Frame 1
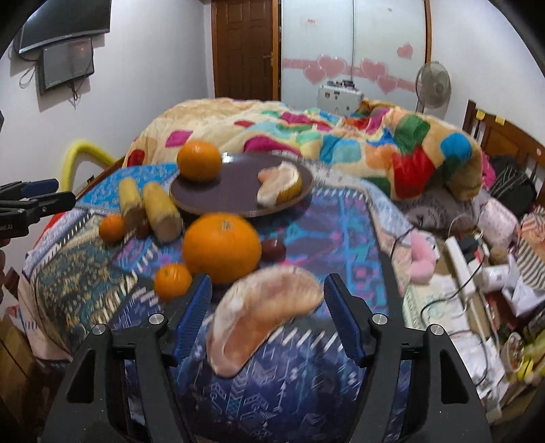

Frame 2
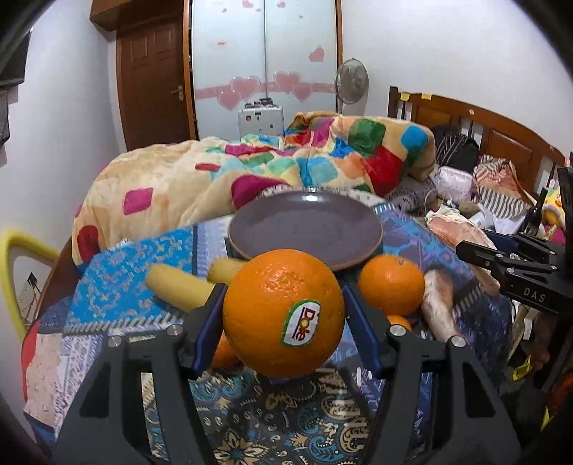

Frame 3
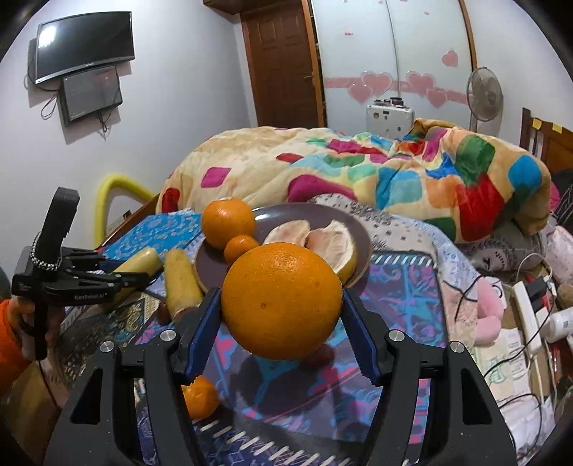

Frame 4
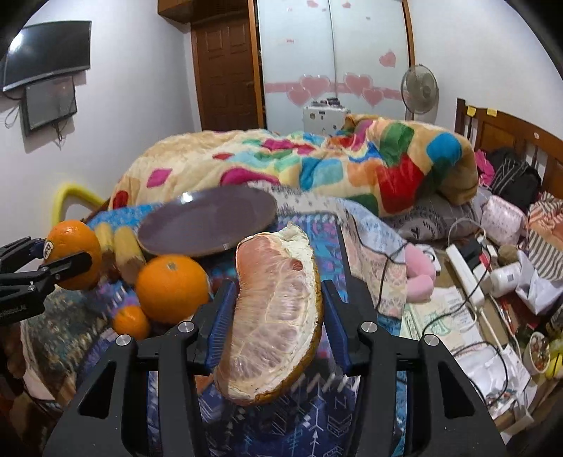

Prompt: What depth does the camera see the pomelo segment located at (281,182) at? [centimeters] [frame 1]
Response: 23.6 centimeters.

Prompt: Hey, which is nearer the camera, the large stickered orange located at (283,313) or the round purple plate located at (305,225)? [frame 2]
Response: The large stickered orange.

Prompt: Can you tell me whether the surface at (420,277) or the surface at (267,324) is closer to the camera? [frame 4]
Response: The surface at (267,324).

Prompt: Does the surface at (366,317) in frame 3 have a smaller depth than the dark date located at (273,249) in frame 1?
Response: Yes.

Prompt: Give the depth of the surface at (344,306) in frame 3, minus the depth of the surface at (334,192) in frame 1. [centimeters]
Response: -17.4 centimeters.

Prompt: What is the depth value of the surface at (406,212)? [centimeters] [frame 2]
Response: 67.7 centimeters.

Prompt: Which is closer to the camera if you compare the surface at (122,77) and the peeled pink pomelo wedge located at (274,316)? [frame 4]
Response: The peeled pink pomelo wedge located at (274,316).

